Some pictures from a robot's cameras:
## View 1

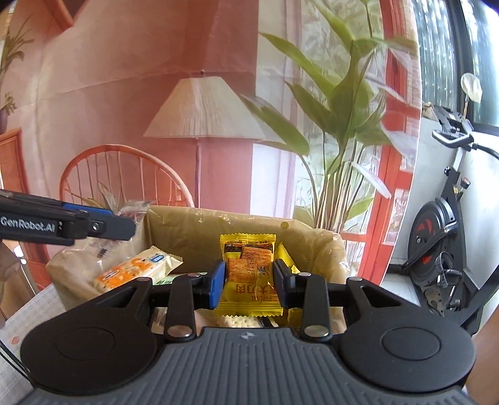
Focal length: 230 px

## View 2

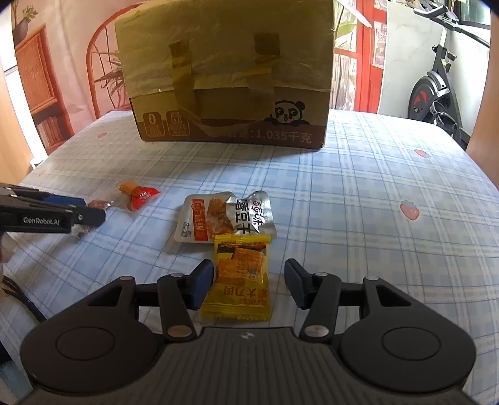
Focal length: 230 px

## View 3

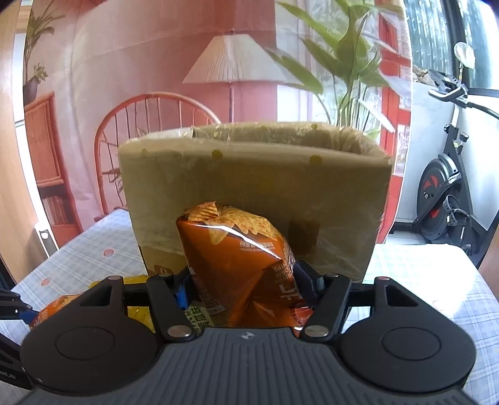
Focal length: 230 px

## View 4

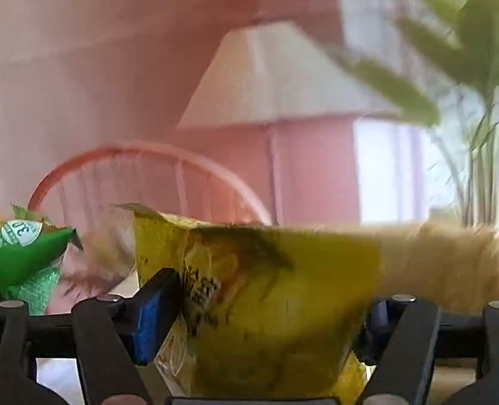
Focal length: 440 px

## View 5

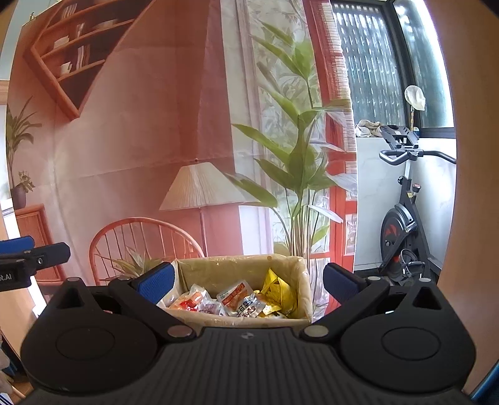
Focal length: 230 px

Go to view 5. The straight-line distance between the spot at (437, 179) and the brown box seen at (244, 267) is 52.8 inches.
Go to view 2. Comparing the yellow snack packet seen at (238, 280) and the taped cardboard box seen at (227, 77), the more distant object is the taped cardboard box.
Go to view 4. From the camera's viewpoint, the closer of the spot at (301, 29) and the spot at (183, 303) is the spot at (183, 303).
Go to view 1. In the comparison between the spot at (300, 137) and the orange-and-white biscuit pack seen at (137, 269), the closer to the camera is the orange-and-white biscuit pack seen at (137, 269).
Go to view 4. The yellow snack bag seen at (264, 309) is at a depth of 4.6 inches.
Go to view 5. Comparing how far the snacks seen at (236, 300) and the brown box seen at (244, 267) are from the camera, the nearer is the snacks.
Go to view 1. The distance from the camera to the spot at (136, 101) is 15.6 inches.
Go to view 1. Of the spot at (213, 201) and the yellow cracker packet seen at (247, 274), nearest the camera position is the yellow cracker packet seen at (247, 274).
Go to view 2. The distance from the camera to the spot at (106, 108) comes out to 23.3 inches.
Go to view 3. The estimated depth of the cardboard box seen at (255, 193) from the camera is 8.2 inches.
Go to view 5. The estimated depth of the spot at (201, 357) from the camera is 1.8 inches.
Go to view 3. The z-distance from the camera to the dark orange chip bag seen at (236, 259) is 4.4 inches.
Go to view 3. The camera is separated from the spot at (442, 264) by 12.8 inches.
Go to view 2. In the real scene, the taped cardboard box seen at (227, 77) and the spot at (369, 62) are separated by 20.8 inches, point to point.
